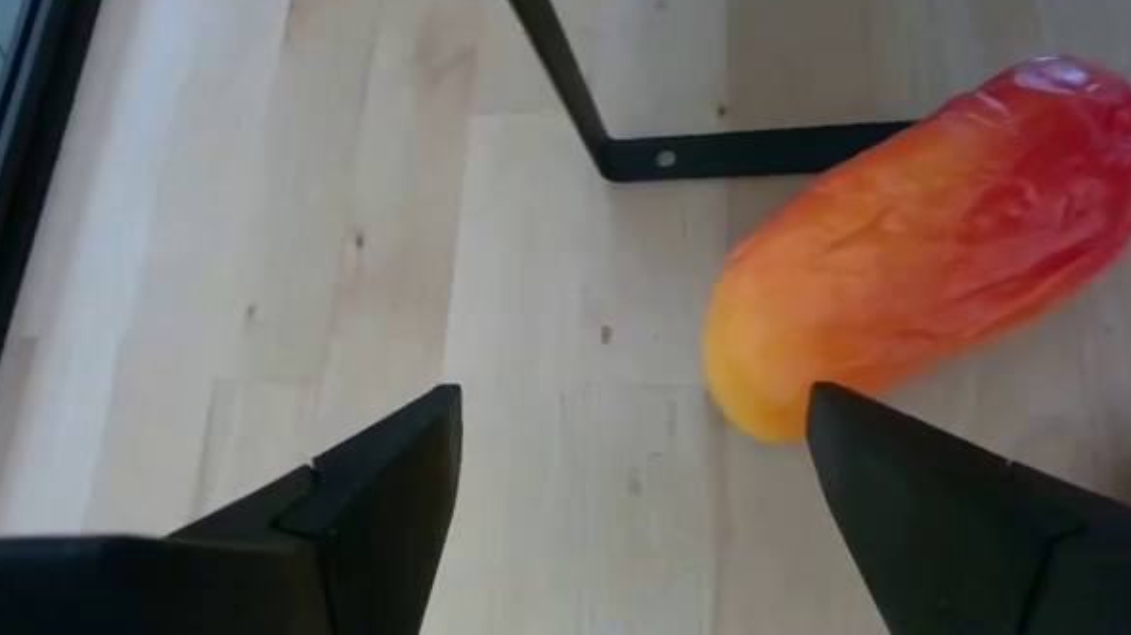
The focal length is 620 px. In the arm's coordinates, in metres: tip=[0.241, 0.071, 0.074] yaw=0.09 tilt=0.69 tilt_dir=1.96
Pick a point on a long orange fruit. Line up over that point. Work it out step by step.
Long orange fruit: at (950, 232)
Spot straight below the gripper: (677, 442)
Gap right in the picture ~ 0.068 m
Gap up in the picture ~ 0.041 m
Picture right, in the arm's axes = (cos(yaw), sin(yaw)) = (cos(0.09), sin(0.09)) = (0.996, 0.090)
Picture up, in the arm's axes = (-sin(yaw), cos(yaw)) = (-0.090, 0.996)
Move = gap right * picture right + gap up * picture up = 0.068 * (0.996, 0.090) + 0.041 * (-0.090, 0.996) = (0.064, 0.047) m
Goal = tip + move = (0.241, 0.071) + (0.064, 0.047) = (0.305, 0.118) m
Distance to move = sqrt(0.064**2 + 0.047**2) = 0.079 m
Already lined up (within 0.02 m)? 0.079 >= 0.02, so no
